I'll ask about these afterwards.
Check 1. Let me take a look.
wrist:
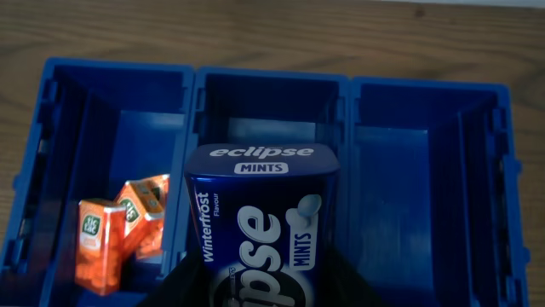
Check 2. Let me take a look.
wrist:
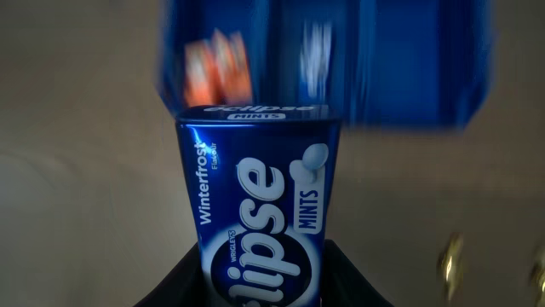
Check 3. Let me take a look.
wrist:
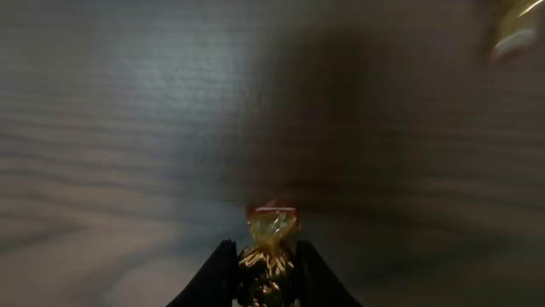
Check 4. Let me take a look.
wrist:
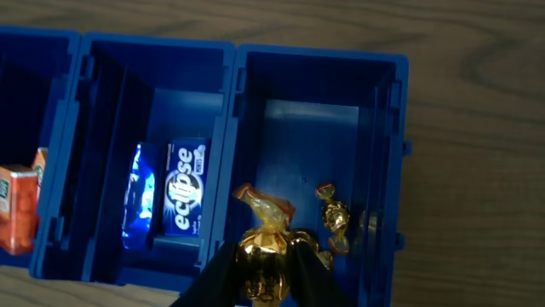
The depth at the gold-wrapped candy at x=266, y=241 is 87 mm.
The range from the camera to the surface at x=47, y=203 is 165 mm.
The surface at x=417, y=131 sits 236 mm from the camera.
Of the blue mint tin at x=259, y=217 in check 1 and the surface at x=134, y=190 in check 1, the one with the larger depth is the surface at x=134, y=190 in check 1.
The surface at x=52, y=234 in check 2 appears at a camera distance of 350 mm.
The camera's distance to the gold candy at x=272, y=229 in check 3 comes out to 93 mm.
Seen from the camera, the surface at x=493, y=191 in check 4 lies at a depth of 227 mm.
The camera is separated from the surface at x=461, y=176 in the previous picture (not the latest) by 116 mm.
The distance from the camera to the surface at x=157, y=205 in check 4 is 212 mm.
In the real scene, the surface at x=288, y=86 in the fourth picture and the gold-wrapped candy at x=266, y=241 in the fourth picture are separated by 150 mm, point to point.
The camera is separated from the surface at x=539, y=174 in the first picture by 251 mm.
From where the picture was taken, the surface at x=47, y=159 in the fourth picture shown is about 168 mm away.
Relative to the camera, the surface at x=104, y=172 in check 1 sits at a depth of 234 mm.
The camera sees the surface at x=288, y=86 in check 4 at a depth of 214 mm.
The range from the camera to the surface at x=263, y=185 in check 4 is 237 mm.
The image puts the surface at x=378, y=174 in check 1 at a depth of 249 mm.
